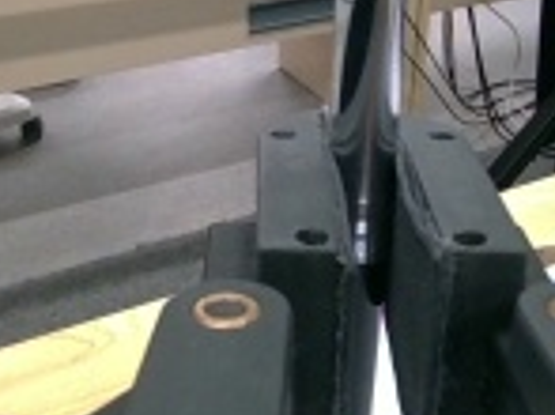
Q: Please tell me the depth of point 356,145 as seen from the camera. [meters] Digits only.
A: 0.10
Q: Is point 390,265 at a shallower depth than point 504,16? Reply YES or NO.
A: YES
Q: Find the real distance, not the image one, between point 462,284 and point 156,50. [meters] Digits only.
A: 1.43
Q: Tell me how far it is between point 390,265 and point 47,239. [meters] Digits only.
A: 1.54
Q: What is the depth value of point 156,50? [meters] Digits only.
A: 1.46
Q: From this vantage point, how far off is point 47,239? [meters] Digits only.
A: 1.57
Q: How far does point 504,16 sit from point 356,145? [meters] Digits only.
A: 1.95
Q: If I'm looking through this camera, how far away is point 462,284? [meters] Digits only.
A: 0.08
